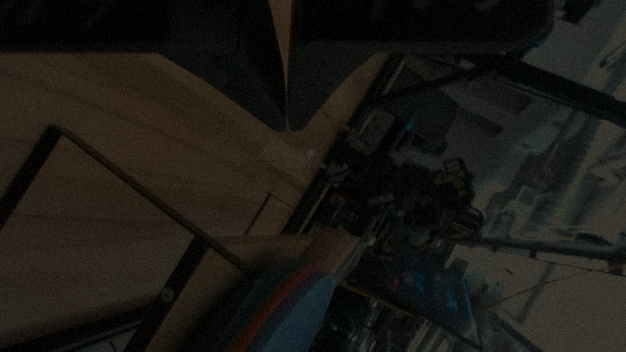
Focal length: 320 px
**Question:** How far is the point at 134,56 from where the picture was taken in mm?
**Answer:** ~254 mm

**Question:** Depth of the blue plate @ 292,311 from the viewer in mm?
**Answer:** ~219 mm

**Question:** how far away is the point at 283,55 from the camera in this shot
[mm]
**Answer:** ~391 mm

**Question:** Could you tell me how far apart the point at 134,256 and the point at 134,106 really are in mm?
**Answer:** ~189 mm

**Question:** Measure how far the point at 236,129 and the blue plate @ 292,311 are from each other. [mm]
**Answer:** ~260 mm

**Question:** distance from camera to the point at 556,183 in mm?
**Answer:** ~4293 mm

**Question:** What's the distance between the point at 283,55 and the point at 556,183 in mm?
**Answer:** ~5141 mm

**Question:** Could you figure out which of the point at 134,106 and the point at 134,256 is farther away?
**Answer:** the point at 134,256

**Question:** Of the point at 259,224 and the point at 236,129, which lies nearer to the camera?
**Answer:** the point at 236,129

